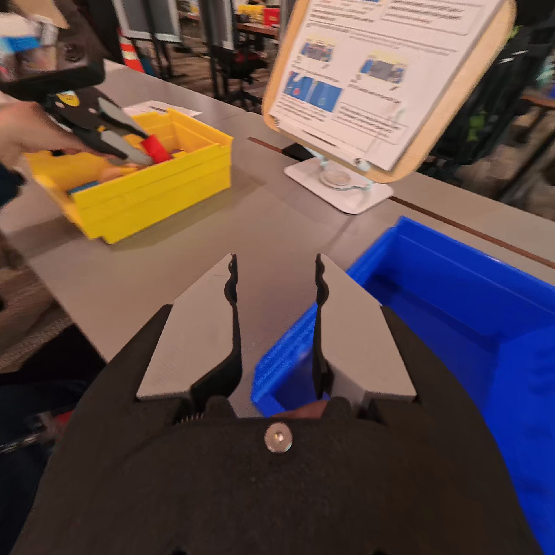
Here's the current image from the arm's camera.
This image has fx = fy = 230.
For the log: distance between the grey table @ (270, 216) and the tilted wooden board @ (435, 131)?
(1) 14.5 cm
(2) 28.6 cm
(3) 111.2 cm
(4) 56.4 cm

(2)

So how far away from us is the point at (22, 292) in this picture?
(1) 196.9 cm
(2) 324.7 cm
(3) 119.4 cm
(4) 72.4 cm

(3)

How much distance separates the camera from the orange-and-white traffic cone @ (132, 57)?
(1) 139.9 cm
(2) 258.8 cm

(2)

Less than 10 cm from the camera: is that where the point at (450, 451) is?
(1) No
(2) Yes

(2)

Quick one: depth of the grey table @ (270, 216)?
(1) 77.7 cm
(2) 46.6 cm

(2)

